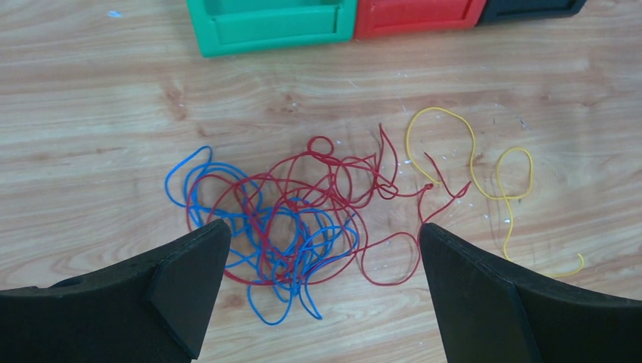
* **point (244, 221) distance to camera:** 27.2 cm.
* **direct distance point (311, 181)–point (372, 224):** 6.9 cm.
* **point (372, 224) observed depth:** 30.0 cm.
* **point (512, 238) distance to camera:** 33.5 cm.
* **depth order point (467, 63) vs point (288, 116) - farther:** Point (467, 63).
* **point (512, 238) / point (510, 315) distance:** 30.0 cm.
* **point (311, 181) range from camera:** 28.7 cm.
